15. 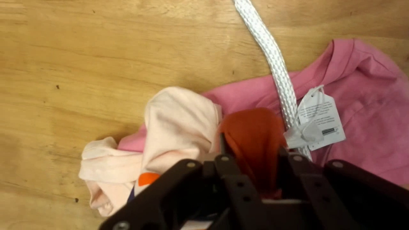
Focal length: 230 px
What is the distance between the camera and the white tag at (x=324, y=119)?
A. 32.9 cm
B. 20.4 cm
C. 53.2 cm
B
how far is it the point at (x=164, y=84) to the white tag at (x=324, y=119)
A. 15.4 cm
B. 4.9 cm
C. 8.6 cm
A
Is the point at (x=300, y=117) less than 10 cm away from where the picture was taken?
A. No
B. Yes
A
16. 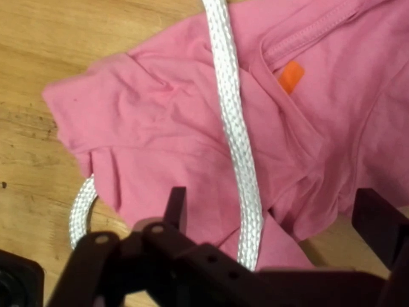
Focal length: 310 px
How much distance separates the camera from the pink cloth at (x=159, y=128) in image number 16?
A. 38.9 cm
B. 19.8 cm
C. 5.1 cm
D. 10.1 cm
B
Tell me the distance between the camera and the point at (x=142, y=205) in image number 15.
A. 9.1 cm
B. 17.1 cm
A
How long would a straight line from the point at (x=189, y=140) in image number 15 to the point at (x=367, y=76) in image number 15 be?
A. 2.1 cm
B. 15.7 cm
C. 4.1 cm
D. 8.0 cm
B
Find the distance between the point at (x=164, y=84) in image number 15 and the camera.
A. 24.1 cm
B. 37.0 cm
A
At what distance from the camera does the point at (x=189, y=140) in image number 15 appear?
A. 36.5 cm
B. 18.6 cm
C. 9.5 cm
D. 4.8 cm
B
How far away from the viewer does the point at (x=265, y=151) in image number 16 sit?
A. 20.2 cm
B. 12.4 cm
A
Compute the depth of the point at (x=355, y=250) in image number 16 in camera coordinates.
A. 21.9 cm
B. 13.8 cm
A
